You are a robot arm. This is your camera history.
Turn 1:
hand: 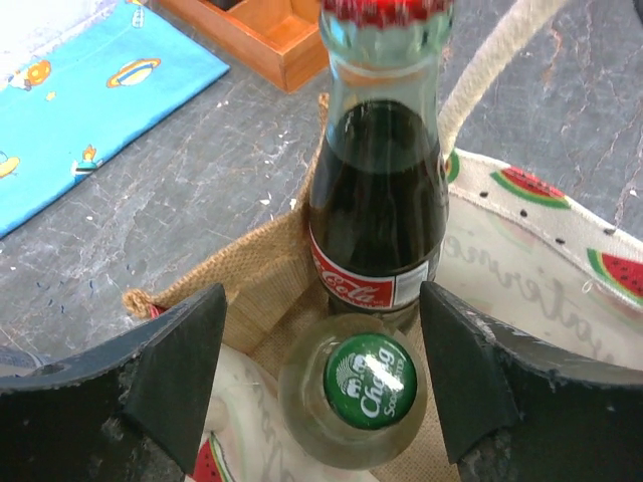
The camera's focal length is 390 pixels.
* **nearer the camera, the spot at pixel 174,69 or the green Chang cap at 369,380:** The green Chang cap at 369,380
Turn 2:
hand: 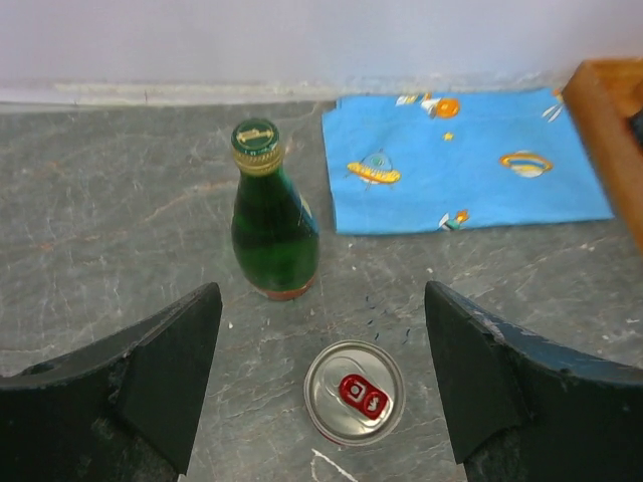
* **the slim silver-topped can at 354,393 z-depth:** 19.7cm
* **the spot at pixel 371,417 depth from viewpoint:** 19.3cm
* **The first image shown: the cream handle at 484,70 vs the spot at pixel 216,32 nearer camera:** The cream handle at 484,70
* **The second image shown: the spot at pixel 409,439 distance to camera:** 30.7cm
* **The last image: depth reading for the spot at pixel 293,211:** 25.1cm
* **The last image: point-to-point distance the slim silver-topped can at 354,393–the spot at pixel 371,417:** 1.4cm
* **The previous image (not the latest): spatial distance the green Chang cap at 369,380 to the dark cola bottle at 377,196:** 6.0cm
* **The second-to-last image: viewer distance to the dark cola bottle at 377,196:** 12.0cm
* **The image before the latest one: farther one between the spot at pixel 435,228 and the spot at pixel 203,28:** The spot at pixel 203,28
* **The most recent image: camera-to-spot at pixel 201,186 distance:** 40.7cm
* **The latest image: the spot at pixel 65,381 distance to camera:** 6.5cm
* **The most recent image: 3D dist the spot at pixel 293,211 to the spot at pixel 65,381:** 19.2cm
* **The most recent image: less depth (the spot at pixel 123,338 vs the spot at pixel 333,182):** The spot at pixel 123,338
